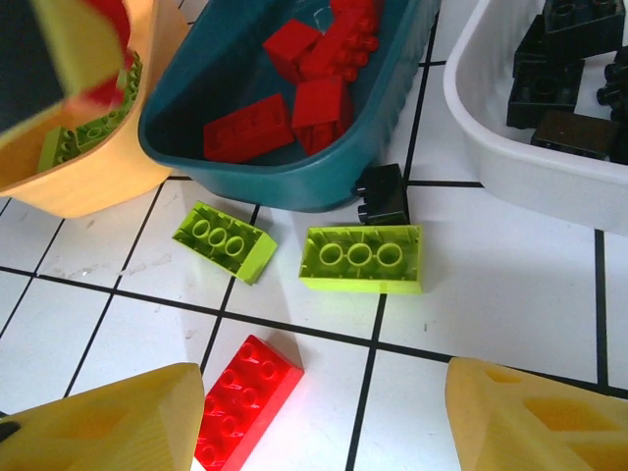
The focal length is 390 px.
Input: If the robot shifts sideways to the camera's right, does it go toward or away from the orange tray at pixel column 112, row 174?
Output: away from
Input: Suppose a camera move to centre the orange tray at pixel column 112, row 174 is too small. Which side of centre will the orange tray at pixel column 112, row 174 still be on, right or left?
Output: left
